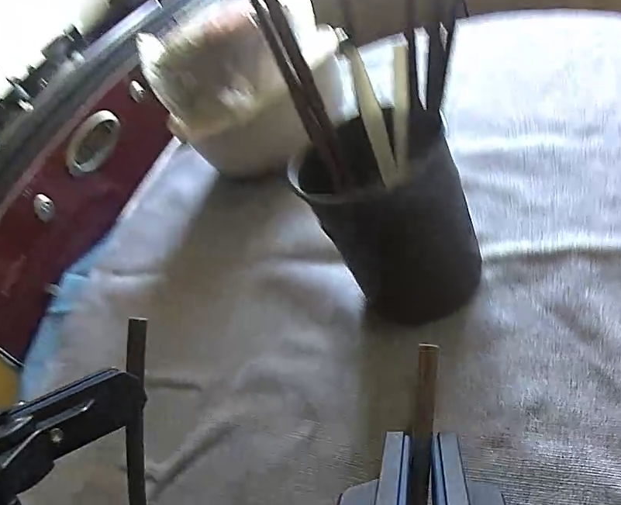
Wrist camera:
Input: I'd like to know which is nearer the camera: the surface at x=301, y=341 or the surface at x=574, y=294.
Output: It's the surface at x=574, y=294.
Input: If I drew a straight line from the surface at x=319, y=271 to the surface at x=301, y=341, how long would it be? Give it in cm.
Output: Estimated: 5.7 cm.
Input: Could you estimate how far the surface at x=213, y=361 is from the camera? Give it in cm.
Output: It's 32.7 cm away.
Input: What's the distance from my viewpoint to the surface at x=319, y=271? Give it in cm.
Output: About 33.6 cm.
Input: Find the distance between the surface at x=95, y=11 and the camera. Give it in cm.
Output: 124.0 cm, roughly.
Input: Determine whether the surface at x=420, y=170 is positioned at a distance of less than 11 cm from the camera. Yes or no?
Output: no
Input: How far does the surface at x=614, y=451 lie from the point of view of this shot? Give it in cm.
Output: Its depth is about 16.8 cm.
